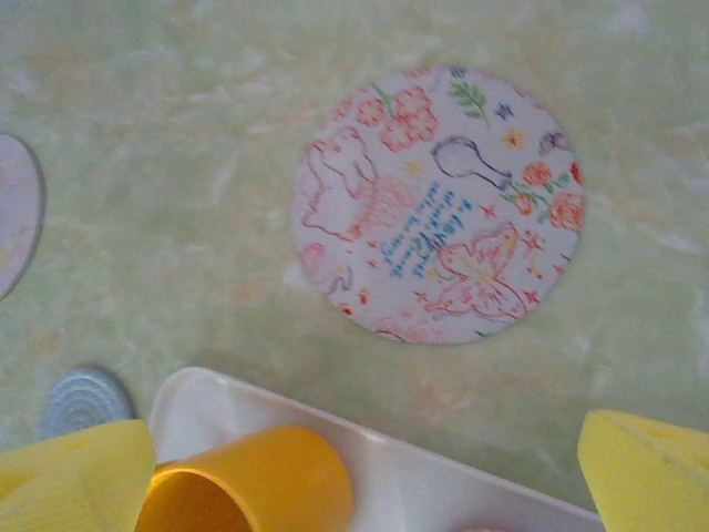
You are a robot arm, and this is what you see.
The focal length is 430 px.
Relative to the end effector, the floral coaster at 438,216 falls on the right.
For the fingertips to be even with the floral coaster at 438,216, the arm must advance 182 mm.
